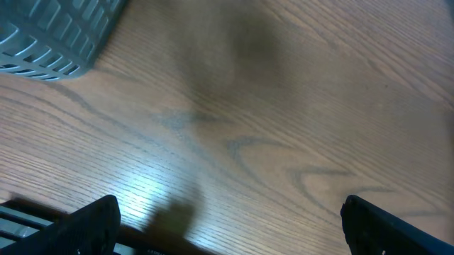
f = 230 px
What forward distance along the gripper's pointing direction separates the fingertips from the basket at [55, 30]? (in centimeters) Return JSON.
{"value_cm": 13.9}
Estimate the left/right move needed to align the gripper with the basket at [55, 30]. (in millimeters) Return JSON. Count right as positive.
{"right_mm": -146}
